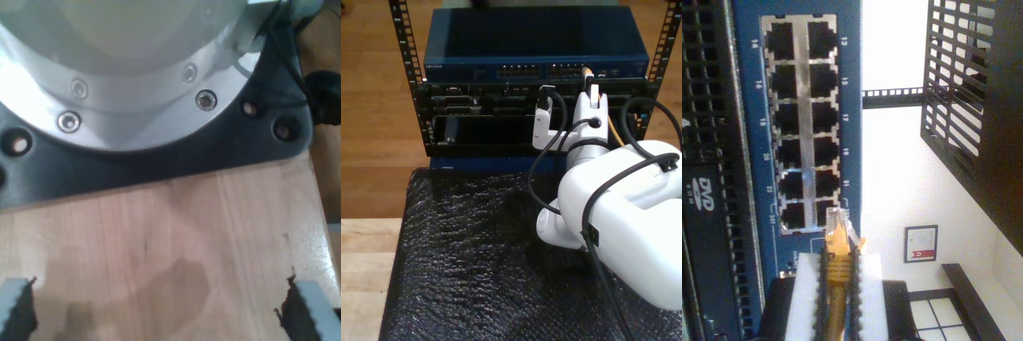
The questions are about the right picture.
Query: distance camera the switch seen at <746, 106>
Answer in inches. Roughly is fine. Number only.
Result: 6
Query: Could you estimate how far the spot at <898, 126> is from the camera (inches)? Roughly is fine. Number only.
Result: 136
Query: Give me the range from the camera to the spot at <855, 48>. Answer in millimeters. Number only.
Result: 157
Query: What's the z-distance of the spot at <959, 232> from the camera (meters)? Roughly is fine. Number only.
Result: 4.15
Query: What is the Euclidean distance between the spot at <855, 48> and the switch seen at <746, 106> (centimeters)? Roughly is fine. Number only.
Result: 5
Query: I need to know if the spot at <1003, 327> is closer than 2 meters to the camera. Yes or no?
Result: no
